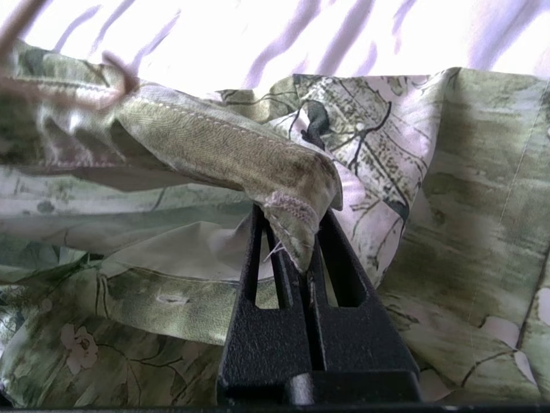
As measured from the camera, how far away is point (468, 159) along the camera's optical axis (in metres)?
0.206

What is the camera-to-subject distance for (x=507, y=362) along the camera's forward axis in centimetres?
18.1

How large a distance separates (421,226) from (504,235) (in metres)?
0.040

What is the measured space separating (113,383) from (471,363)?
0.259 m

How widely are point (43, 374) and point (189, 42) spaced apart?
30.6 centimetres

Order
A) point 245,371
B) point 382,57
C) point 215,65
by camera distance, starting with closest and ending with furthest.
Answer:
1. point 245,371
2. point 382,57
3. point 215,65

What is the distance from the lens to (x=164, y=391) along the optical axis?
26.9 cm

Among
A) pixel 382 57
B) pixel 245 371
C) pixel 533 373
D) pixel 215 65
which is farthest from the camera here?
pixel 215 65

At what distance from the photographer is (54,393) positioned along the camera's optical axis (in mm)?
299

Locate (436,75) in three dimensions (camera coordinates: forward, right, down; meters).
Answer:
(0.215, 0.092, -0.075)

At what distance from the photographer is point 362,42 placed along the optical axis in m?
0.249

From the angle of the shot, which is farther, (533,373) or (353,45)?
(353,45)

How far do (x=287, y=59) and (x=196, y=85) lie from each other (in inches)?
3.07

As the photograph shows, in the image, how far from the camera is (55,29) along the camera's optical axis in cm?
37.6

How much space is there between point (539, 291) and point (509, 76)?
114 millimetres

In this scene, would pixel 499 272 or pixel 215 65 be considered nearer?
pixel 499 272

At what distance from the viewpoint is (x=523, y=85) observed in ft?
0.660

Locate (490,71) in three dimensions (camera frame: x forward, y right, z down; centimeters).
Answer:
(20.8, 12.0, -7.5)

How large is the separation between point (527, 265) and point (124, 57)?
0.347 m

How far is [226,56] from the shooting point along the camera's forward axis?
0.946 feet

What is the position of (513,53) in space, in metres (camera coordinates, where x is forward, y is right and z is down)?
(0.208, 0.132, -0.085)

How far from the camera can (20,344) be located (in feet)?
1.017

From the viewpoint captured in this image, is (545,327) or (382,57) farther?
(382,57)
